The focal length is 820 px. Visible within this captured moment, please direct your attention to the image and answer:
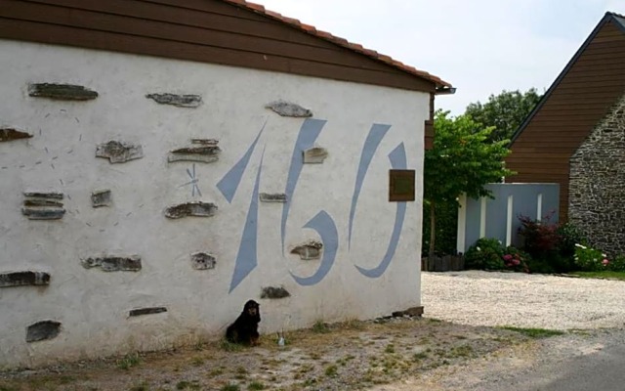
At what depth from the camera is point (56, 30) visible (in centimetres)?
761

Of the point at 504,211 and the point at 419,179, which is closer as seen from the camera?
the point at 419,179

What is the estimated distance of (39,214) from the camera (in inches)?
296

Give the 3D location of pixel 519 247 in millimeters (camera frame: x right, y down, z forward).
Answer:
(5516, 1395, 21922)

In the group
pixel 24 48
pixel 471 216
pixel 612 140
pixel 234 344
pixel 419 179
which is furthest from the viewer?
pixel 612 140

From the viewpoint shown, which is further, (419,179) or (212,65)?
(419,179)

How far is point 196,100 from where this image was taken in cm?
876

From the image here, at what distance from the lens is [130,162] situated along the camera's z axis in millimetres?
8219

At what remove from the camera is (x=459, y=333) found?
10.2 m

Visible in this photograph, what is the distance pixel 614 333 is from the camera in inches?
428

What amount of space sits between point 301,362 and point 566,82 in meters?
21.0

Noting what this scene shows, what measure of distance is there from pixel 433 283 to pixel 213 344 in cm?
818

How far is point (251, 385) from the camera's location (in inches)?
286

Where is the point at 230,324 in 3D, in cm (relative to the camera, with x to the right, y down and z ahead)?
(-90, 142, 909)

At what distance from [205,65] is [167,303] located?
8.40 feet

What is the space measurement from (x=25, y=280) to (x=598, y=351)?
6.42 meters

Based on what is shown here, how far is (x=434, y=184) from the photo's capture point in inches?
779

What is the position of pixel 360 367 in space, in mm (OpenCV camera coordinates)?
(482, 1708, 8180)

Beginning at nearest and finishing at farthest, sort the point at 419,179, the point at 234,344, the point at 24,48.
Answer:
the point at 24,48 < the point at 234,344 < the point at 419,179

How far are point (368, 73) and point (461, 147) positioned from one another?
388 inches

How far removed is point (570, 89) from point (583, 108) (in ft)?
3.29

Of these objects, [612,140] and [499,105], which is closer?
[612,140]

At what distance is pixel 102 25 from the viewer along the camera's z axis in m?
7.94
